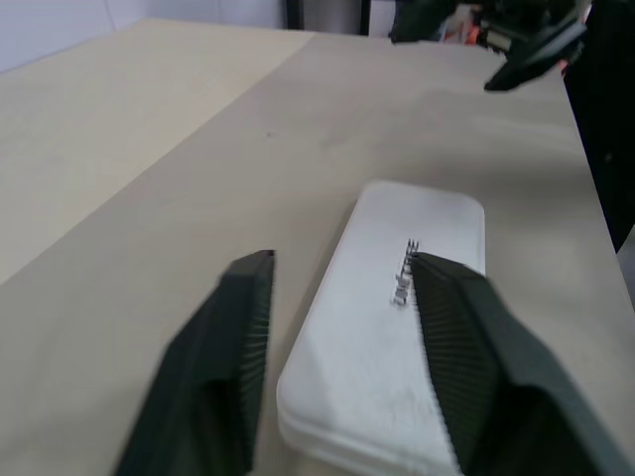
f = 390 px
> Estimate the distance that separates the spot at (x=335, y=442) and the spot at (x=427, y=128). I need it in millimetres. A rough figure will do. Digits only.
334
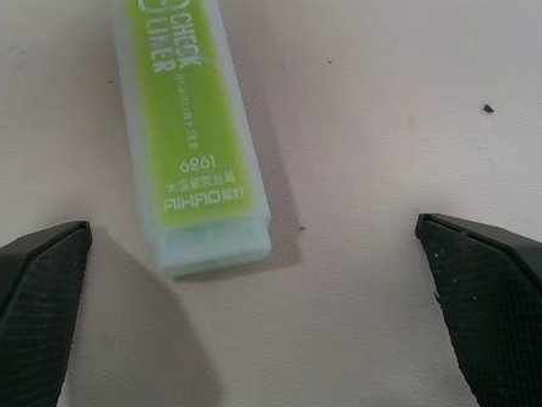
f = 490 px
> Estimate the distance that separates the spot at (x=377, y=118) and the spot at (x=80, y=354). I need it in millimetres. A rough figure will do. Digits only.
82
